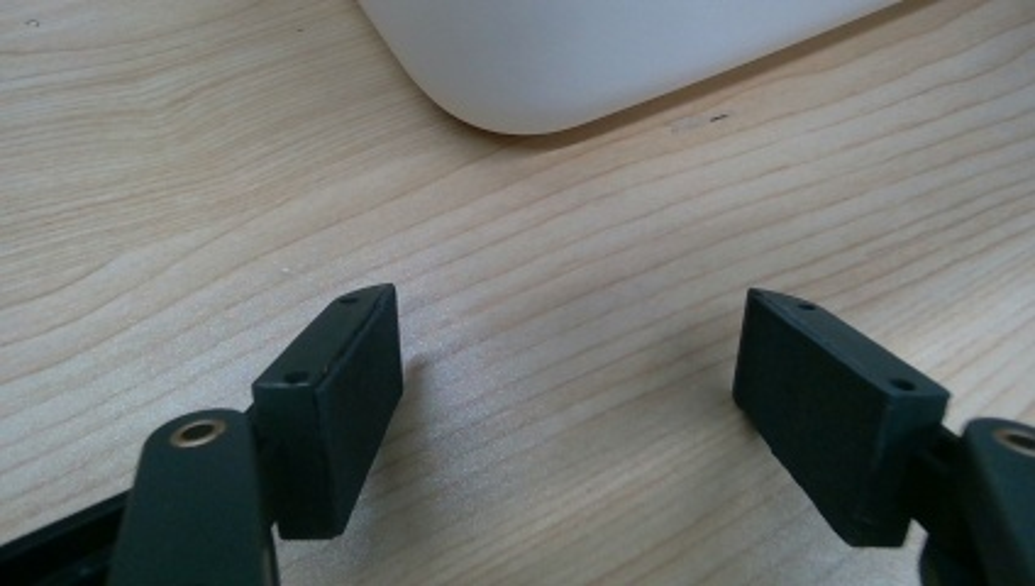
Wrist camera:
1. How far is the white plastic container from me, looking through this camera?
About 11.2 centimeters.
